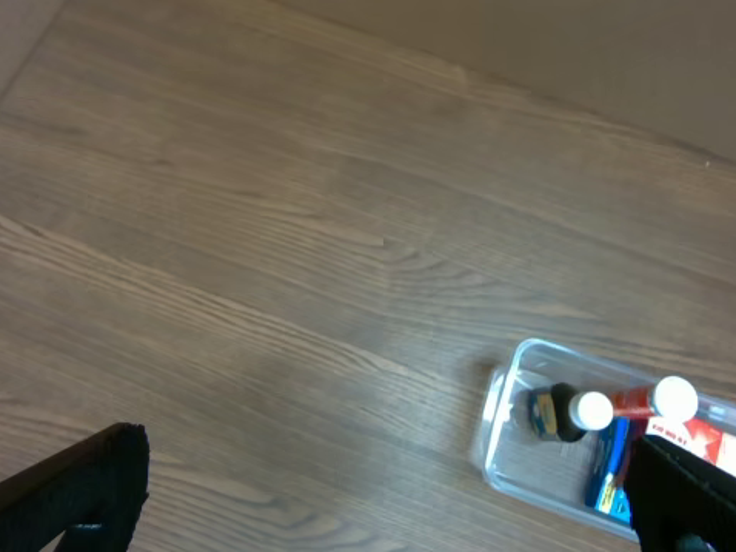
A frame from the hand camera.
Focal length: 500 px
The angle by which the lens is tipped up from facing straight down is 16 degrees.
